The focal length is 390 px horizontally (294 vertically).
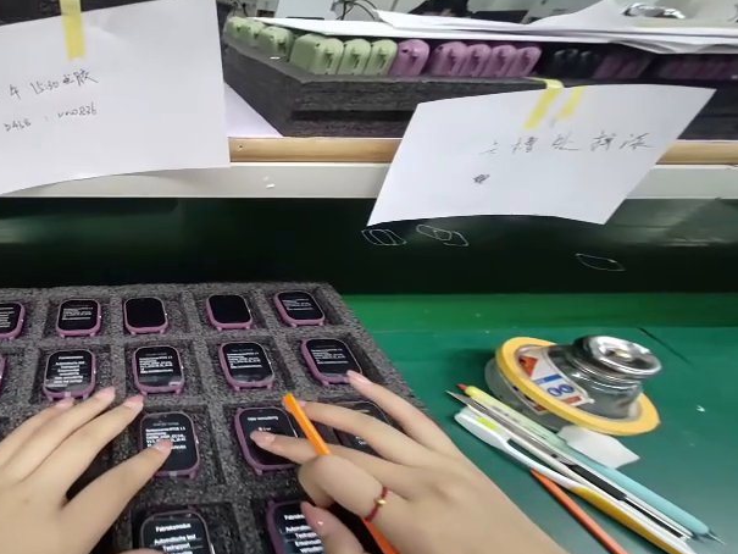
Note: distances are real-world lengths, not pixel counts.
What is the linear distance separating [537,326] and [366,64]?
415 millimetres

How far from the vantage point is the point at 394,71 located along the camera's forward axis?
0.237 m

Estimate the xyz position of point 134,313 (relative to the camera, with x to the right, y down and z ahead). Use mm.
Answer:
(-216, 57, 355)

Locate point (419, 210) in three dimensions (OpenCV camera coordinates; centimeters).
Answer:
(2.8, -5.5, 28.8)

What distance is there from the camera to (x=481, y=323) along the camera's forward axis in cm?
52.8

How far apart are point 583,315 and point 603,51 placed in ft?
1.274

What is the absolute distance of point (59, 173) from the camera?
16.2 centimetres

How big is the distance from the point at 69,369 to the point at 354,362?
0.228 meters

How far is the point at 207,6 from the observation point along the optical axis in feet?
0.439

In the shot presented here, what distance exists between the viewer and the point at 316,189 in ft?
0.831

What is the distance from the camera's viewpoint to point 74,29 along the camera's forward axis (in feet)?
0.388

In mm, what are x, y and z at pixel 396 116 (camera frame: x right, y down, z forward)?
(16, -116, 240)

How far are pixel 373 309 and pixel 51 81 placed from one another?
0.422 meters

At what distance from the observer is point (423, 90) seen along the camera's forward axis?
0.231m

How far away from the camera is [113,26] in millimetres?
125

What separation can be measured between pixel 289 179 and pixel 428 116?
0.076m

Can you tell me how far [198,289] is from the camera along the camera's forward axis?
362mm
